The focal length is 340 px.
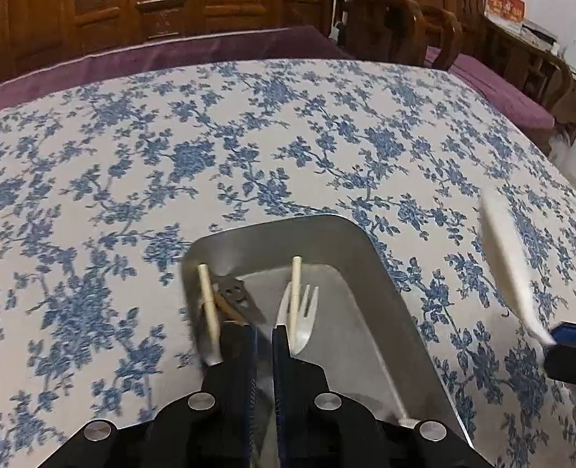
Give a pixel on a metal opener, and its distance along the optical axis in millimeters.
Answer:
[237,293], 222 millimeters

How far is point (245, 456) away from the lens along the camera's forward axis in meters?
0.06

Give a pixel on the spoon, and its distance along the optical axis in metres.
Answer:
(508, 258), 0.106 metres

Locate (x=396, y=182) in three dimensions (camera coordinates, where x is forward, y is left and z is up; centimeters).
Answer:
(34.8, -11.7, 5.6)

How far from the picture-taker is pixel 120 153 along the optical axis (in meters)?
0.34

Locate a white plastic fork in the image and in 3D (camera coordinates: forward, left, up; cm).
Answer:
[305,327], at (21.8, -1.2, -6.2)

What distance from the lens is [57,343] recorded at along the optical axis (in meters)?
0.19

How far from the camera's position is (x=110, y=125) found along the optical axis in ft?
1.23

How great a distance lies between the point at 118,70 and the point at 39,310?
0.80 meters

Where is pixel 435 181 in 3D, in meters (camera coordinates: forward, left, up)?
(0.360, -0.171, 0.062)

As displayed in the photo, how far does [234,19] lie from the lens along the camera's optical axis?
981mm

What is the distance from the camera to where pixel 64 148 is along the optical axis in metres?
0.34

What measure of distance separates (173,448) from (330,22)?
127.1 cm

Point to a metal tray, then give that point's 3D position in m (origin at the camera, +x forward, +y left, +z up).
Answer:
(355, 263), at (0.238, -0.049, -0.021)

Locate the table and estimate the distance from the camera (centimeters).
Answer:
[49, 209], 27.5 centimeters

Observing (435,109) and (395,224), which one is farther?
(435,109)

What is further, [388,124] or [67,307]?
[388,124]

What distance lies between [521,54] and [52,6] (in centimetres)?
180.4

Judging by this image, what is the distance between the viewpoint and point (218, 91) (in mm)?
444

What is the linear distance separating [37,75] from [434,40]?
4.936 feet

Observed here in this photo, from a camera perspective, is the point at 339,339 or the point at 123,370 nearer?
the point at 123,370

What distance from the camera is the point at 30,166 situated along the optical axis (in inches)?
12.44
